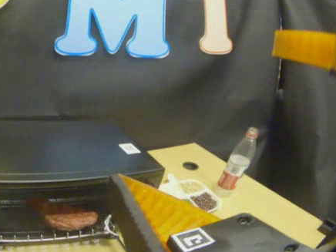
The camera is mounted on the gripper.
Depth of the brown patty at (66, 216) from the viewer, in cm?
Roughly 40.0 centimetres.
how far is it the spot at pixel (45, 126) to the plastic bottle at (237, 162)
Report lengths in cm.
The distance is about 47.7 centimetres.
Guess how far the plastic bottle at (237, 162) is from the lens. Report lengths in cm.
About 61.7 centimetres from the camera.
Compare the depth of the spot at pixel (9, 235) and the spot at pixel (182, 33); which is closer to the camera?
It looks like the spot at pixel (9, 235) is nearer.
